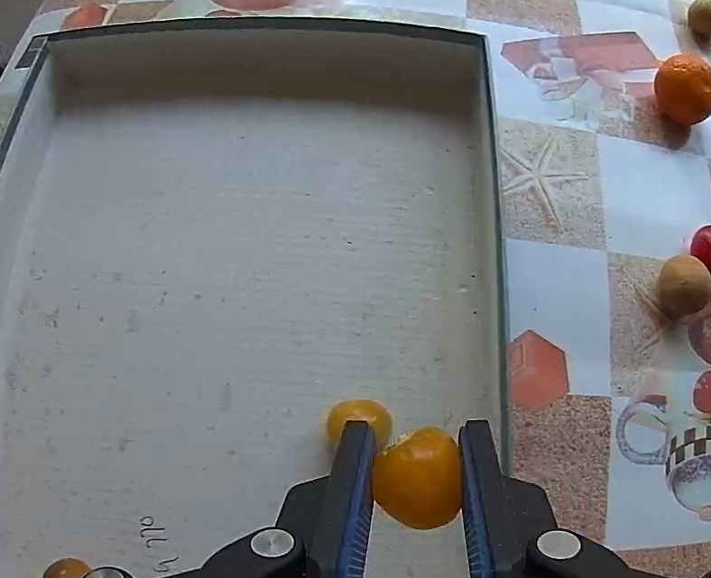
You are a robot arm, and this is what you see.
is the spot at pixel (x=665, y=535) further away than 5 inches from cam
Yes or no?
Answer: yes
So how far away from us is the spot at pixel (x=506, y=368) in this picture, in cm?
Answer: 18.0 centimeters
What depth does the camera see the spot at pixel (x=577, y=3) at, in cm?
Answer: 28.0 centimeters
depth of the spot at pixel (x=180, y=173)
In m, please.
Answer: 0.235 meters
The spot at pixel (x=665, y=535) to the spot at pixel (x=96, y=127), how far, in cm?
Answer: 31.8 centimeters
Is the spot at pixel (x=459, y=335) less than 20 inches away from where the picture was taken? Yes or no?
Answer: yes
